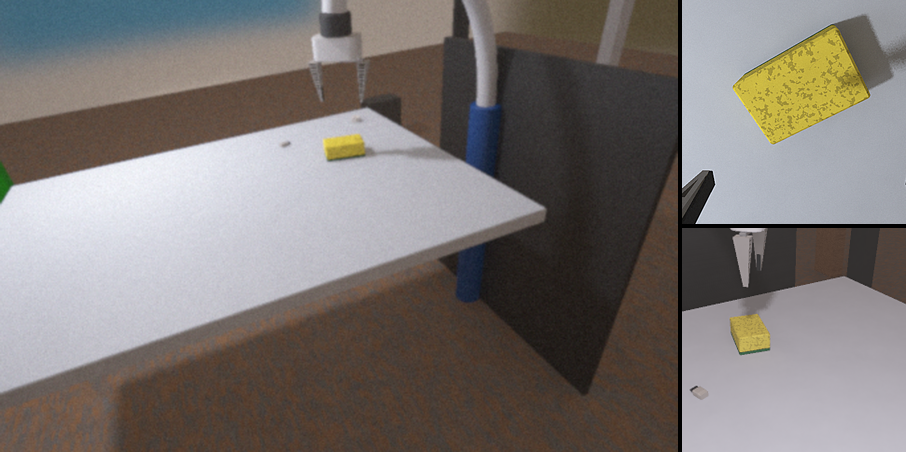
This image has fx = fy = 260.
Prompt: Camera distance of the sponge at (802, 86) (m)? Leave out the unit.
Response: 0.208

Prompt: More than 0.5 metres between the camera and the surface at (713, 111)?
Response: no

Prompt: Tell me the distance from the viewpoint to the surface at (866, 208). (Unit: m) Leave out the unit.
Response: 0.302

